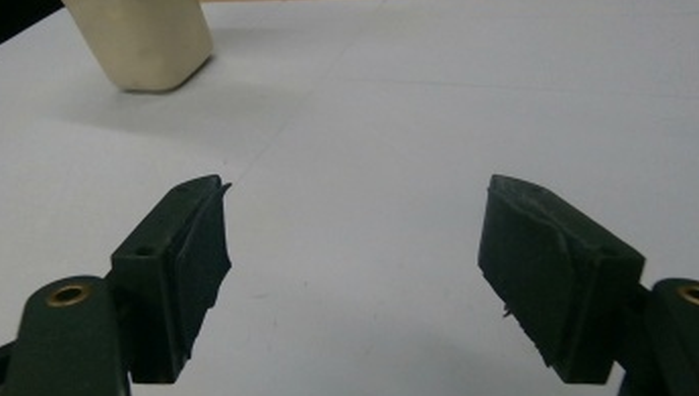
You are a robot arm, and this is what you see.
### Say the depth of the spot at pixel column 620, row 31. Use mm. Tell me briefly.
About 315 mm from the camera.

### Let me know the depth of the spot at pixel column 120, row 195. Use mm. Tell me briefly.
Close to 276 mm.

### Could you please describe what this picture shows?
The picture shows two dark gripper fingers held open over a pale, mostly bare surface, with part of a beige object with a rounded base at the top left.

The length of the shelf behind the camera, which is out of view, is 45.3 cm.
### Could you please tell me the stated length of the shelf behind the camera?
It is 45.3 cm.

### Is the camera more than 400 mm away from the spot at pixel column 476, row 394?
no

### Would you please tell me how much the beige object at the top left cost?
I'm sorry, but the photo can't tell me what the beige object cost.

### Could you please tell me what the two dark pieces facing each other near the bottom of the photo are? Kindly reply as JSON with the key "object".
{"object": "gripper fingers"}

